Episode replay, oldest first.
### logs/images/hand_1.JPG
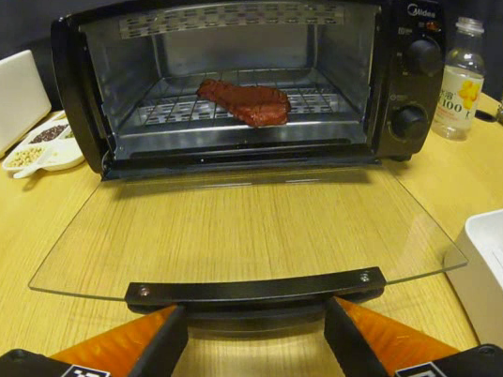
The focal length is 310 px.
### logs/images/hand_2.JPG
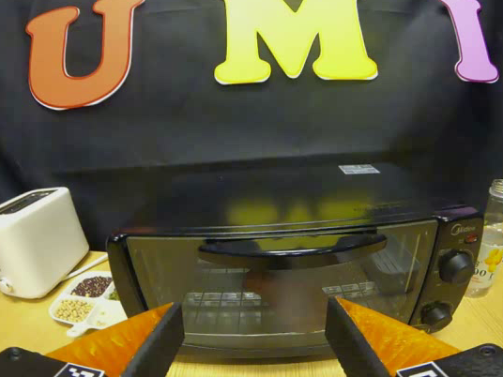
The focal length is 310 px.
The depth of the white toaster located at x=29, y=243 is 14.3 in.
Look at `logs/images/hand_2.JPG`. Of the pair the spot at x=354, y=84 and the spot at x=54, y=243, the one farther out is the spot at x=354, y=84.
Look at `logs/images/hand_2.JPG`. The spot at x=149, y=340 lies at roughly 4.0 in from the camera.
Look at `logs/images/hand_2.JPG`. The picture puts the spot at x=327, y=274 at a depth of 9.0 in.
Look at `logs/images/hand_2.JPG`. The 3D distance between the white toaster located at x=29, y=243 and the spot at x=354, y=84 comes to 26.3 in.
